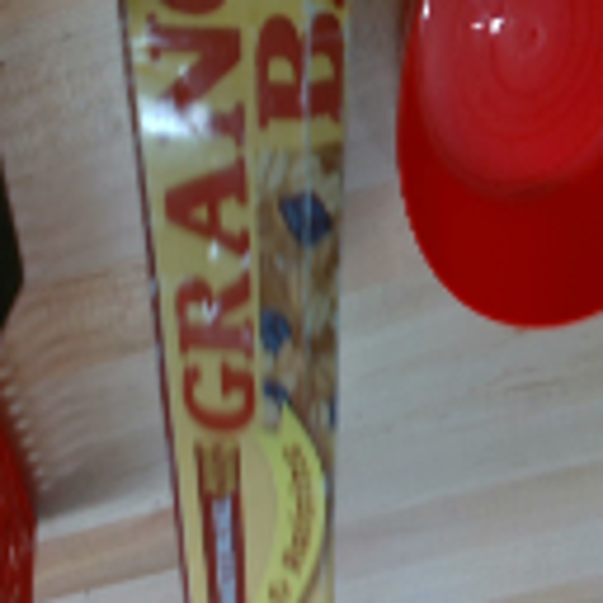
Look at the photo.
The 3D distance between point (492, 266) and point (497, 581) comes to 8 inches.
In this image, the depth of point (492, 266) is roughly 9 inches.
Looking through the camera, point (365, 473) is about 12 inches away.
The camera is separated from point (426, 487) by 13 inches.
